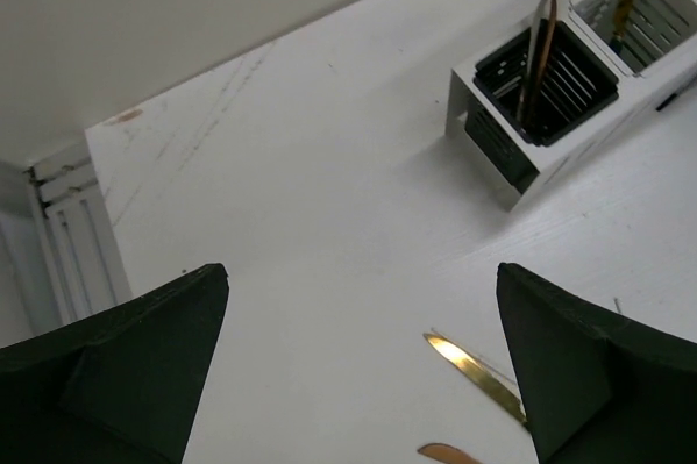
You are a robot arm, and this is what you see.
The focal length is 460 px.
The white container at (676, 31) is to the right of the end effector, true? yes
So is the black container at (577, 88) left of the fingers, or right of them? right
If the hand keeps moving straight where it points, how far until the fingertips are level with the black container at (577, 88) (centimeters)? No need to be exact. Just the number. 24
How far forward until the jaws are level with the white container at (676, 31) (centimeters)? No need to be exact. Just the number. 26
